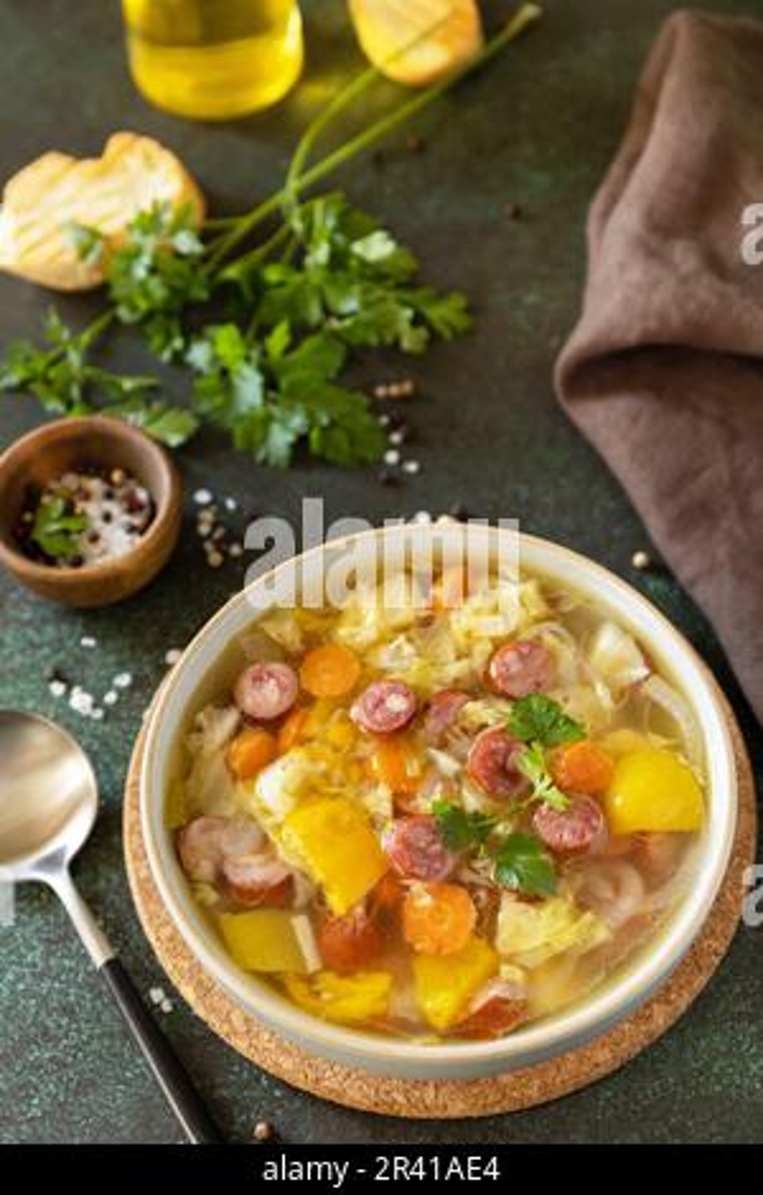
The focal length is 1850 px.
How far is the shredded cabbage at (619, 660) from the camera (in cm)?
57.3
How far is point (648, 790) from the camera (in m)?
0.54
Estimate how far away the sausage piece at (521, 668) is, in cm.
56.5
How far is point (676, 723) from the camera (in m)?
0.56
